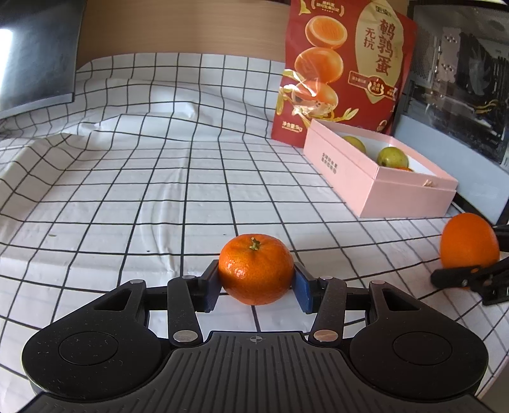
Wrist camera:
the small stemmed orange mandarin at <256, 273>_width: 4 cm
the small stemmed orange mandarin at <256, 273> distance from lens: 13 cm
